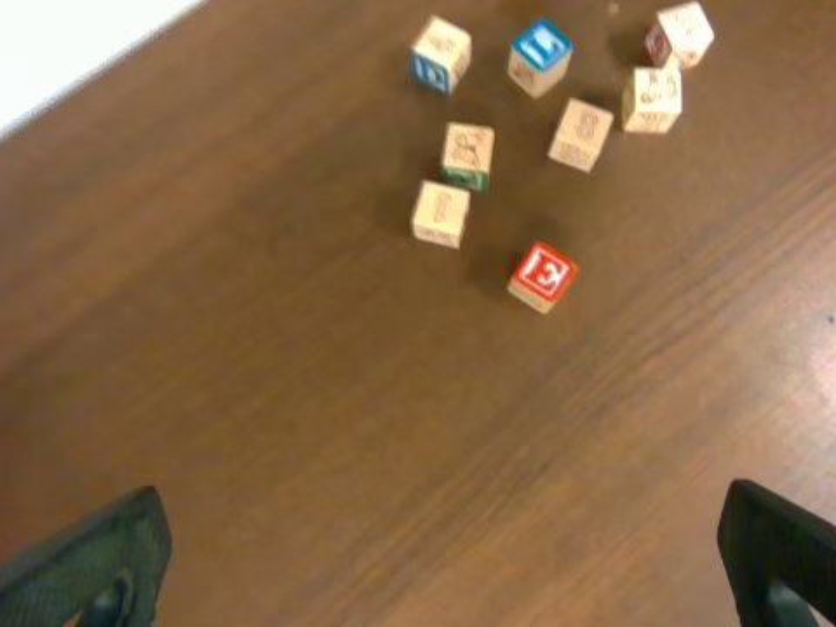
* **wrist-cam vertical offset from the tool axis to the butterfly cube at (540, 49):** up: 2.6 inches
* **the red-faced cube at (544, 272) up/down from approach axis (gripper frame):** down: 2.3 inches
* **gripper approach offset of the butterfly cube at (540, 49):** 13.6 inches
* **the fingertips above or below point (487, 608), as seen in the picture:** above
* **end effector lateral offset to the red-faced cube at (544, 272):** right: 2.3 inches
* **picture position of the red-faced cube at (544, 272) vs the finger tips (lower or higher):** higher
